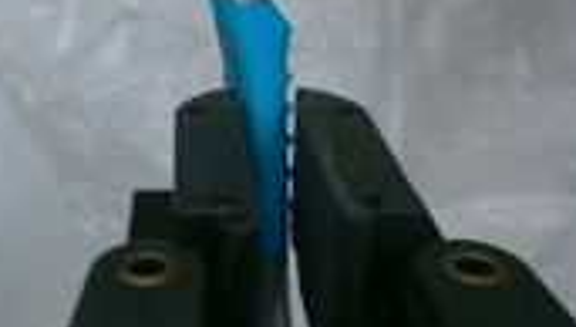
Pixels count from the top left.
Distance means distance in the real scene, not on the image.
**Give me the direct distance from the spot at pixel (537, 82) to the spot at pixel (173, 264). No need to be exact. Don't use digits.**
twenty-eight centimetres

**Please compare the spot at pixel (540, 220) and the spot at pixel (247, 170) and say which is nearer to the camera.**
the spot at pixel (247, 170)

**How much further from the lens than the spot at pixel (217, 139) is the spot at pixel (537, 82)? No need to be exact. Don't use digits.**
twenty-three centimetres

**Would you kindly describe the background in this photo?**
The background is a pale grey, wrinkled surface that looks like plastic sheeting.

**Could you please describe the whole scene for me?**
Two black gripper jaws reach up from the bottom of the photo, with a slim, bright blue object between them. The blue object has small ridges along its edge and a greyish part at the top. Behind everything is a pale, crinkled, slightly shiny surface.

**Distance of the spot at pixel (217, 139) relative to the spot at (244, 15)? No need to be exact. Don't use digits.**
two centimetres

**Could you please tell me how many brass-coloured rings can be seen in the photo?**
Two brass-coloured rings.

